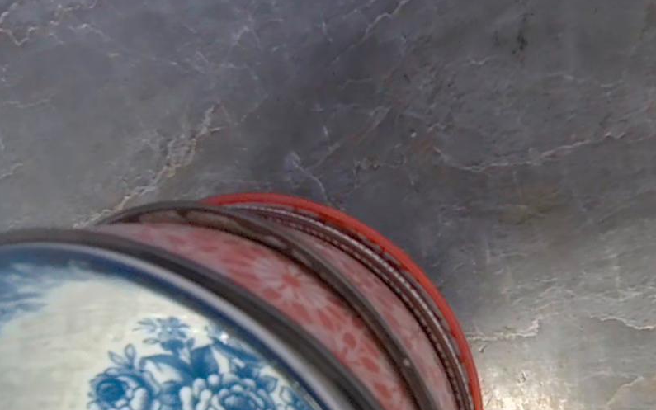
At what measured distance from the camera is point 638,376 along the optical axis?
17.6 centimetres

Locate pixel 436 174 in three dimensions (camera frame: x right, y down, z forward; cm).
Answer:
(3.8, -0.9, 19.0)

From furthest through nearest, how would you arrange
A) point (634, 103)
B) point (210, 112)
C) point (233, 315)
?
point (210, 112) > point (634, 103) > point (233, 315)

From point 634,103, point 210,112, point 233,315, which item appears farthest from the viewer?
point 210,112

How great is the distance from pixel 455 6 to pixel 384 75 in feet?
0.098

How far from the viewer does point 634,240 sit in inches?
6.87

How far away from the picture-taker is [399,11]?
7.48 inches

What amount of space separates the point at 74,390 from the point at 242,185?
8.8 centimetres

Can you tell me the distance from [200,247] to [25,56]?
6.17 inches

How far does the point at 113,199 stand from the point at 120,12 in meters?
0.059

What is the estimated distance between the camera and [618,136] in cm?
17.4

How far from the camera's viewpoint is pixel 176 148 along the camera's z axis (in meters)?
0.213

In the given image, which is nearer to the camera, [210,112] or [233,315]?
[233,315]

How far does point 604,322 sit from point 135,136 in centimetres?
17.7

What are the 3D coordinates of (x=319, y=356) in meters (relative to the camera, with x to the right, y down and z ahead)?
(-0.001, 0.023, 0.086)

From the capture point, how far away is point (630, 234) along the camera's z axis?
175 millimetres

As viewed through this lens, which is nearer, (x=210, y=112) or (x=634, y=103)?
(x=634, y=103)

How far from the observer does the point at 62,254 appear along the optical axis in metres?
0.102

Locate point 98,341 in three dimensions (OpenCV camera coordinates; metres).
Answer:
(-0.052, 0.031, 0.137)

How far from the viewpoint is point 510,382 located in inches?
7.40

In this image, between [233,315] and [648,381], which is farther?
[648,381]

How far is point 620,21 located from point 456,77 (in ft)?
0.174

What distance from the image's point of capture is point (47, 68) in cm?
22.3
